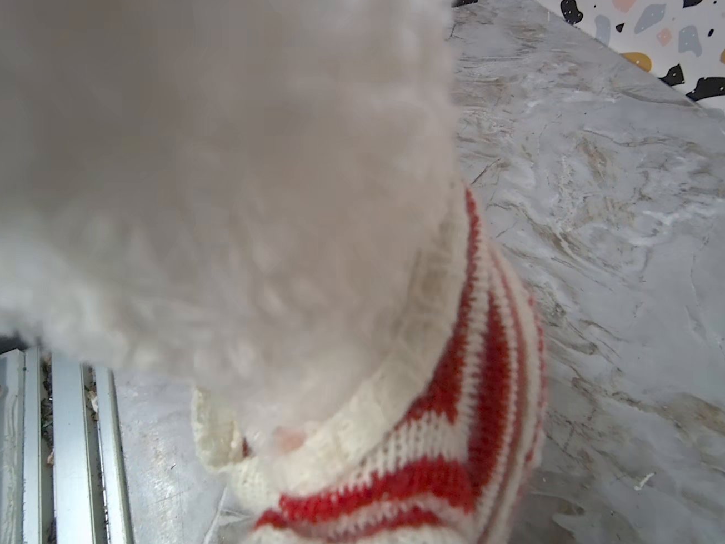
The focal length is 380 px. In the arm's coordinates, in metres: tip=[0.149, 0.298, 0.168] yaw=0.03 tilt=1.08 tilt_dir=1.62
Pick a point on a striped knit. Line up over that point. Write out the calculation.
Striped knit: at (388, 504)
Spot straight below the gripper: (340, 518)
Offset right in the picture ≈ 0.009 m
Offset up in the picture ≈ -0.002 m
Picture right, in the arm's axes = (cos(yaw), sin(yaw)) = (cos(0.03), sin(0.03)) = (1.000, 0.030)
Picture up, in the arm's axes = (-sin(yaw), cos(yaw)) = (-0.030, 1.000)
Move = offset right × picture right + offset up × picture up = 0.009 × (1.000, 0.030) + (-0.002) × (-0.030, 1.000) = (0.009, -0.002) m
Target = tip + move = (0.149, 0.298) + (0.009, -0.002) = (0.158, 0.296) m
Distance to move = √(0.009² + (-0.002)²) = 0.009 m
Lined up already (within 0.02 m)? 0.009 < 0.02, so yes
